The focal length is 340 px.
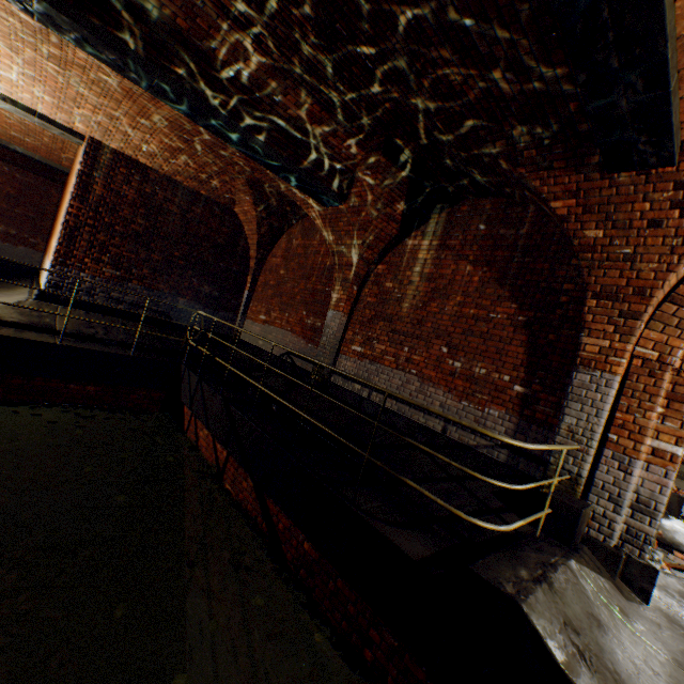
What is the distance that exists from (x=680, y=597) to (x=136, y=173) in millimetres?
12639

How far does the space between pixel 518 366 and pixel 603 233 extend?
77.1 inches

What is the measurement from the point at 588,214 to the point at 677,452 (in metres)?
2.84

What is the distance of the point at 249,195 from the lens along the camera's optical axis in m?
9.11

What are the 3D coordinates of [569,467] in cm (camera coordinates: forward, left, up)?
(418, -277, -153)

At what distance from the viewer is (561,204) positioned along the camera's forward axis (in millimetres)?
4230

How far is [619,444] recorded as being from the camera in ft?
13.0

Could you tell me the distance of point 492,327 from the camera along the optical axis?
539 cm

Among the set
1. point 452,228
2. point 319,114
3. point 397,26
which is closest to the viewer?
point 397,26

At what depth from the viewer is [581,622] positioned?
2.74m

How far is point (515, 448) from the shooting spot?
4801 mm

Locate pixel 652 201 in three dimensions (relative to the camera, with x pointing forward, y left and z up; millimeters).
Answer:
(3619, -3286, 1487)

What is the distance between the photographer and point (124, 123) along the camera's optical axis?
7.32 meters

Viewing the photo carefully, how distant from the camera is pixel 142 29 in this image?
4.07 meters

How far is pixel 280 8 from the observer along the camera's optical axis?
3.51 meters

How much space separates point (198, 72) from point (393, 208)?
372 cm

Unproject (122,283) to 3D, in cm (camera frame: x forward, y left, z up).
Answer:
(896, 575, 153)

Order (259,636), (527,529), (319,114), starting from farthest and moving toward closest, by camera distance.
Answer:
1. (319,114)
2. (259,636)
3. (527,529)

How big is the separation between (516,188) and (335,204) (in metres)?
3.44

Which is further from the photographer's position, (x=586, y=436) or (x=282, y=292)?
(x=282, y=292)

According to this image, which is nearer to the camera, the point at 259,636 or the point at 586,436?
the point at 586,436

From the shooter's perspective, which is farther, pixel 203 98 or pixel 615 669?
pixel 203 98

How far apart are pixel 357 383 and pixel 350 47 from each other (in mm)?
5330
